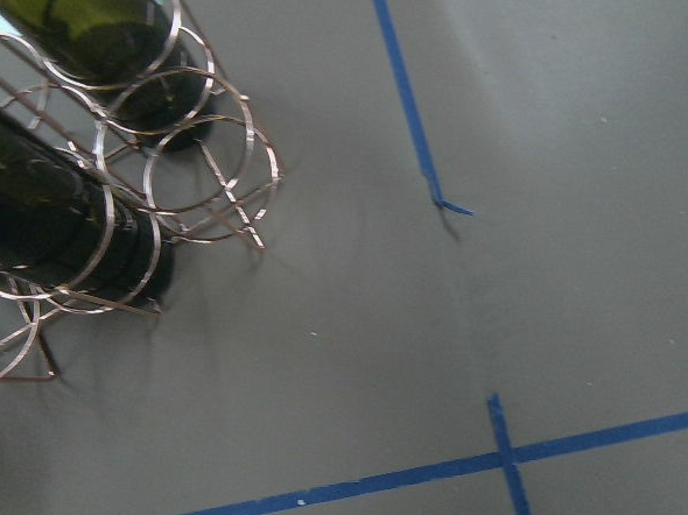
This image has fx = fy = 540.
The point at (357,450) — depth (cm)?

The point at (357,450) sits 36.3 centimeters from the camera.

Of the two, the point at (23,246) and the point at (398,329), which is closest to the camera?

Looking at the point at (23,246) and the point at (398,329), what sits nearer the lens is the point at (23,246).

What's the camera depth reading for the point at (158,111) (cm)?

The depth of the point at (158,111) is 36.8 centimeters.

